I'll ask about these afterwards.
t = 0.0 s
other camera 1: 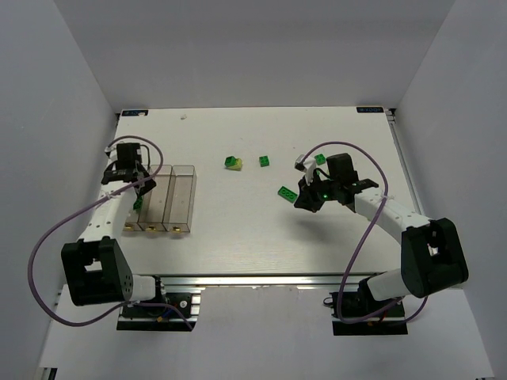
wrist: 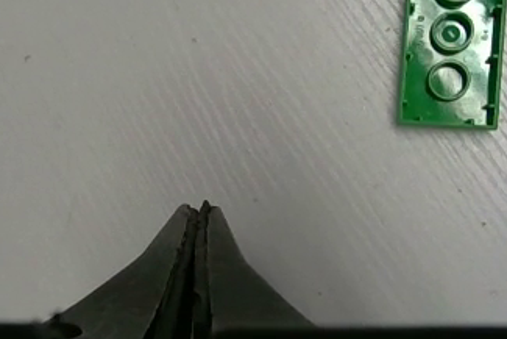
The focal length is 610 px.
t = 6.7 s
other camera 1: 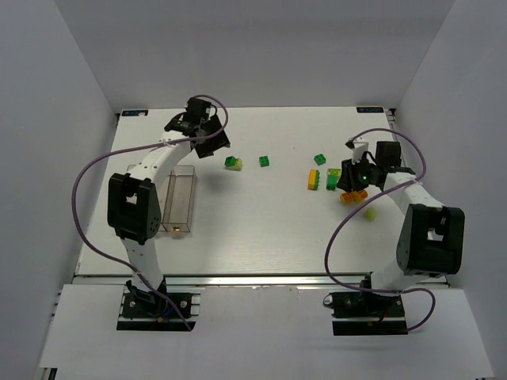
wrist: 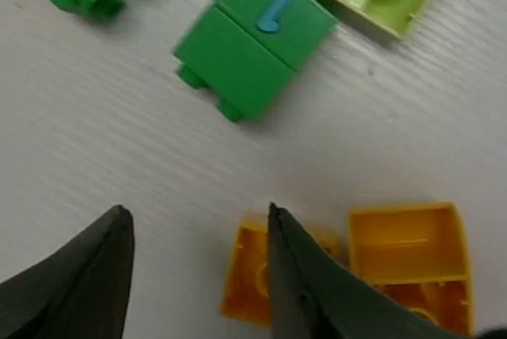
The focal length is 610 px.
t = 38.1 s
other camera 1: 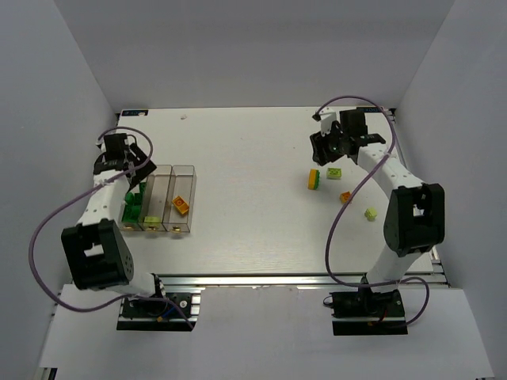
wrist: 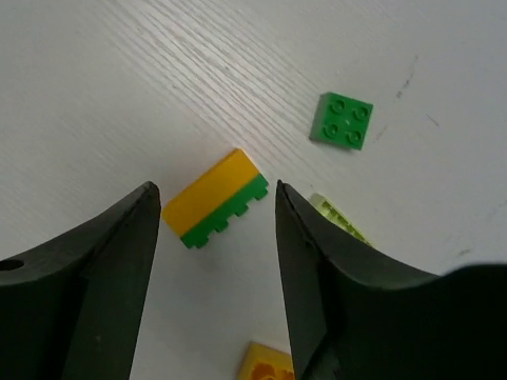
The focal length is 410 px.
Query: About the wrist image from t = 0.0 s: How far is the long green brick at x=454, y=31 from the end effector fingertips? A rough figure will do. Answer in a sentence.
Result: The long green brick at x=454, y=31 is located 116 millimeters from the end effector's fingertips.
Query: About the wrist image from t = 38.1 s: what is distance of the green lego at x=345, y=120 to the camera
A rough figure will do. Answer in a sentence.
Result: The green lego at x=345, y=120 lies at roughly 269 millimeters from the camera.
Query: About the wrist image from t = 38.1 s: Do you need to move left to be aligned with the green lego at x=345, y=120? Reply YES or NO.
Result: NO.
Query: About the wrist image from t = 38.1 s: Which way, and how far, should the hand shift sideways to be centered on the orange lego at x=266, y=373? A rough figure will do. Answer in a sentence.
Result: In the left-right direction, the orange lego at x=266, y=373 is displaced from the claw by 27 millimeters right.
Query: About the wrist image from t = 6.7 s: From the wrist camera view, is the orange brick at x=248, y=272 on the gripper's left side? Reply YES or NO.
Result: NO.
